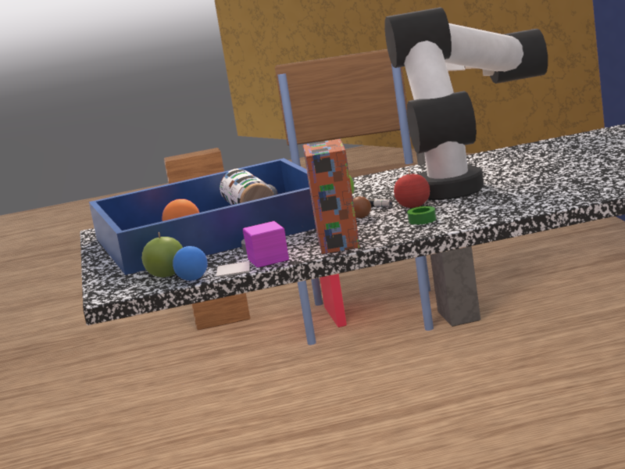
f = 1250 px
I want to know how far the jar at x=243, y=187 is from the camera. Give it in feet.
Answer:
7.6 feet.
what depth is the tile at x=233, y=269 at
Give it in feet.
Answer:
Roughly 6.8 feet from the viewpoint.
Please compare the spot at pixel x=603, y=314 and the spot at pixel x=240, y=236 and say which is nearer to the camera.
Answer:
Looks like the spot at pixel x=240, y=236.
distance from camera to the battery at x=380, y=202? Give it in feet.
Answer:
Maybe 7.6 feet.
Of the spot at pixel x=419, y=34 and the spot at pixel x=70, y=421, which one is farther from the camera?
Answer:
Farther: the spot at pixel x=70, y=421
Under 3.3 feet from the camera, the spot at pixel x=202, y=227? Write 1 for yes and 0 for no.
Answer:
0
